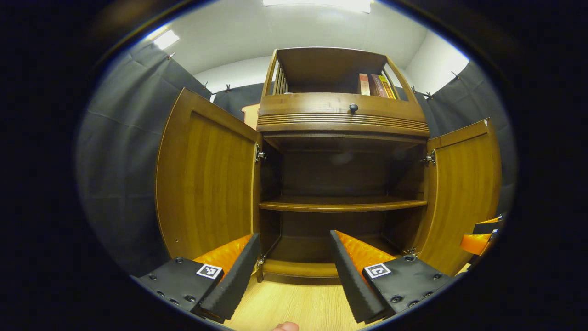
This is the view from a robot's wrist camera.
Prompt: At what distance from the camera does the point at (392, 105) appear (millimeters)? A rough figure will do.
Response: Roughly 353 millimetres from the viewpoint.

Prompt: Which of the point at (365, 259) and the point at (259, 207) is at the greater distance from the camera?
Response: The point at (259, 207) lies farther out.

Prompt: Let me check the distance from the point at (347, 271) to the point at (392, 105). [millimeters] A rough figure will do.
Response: I get 500 millimetres.

